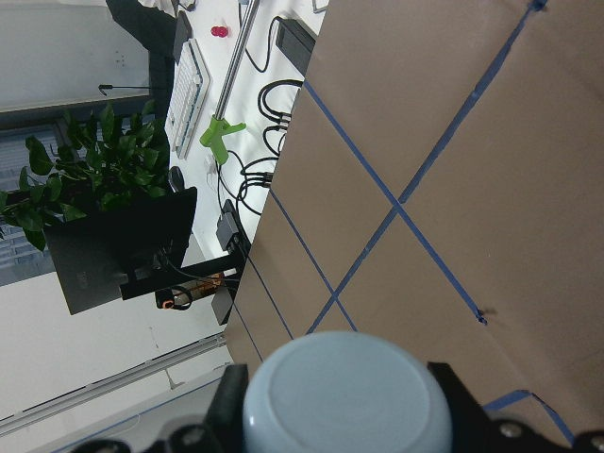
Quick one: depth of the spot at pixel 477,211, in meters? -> About 0.440 meters.
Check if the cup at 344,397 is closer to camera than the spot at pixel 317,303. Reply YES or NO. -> YES.
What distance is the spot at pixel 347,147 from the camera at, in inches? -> About 23.2 inches.
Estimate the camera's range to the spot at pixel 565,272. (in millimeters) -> About 378 millimeters.
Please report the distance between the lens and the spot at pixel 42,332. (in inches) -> About 85.8 inches.
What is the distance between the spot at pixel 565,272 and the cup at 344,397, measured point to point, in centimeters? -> About 33.3 centimeters.
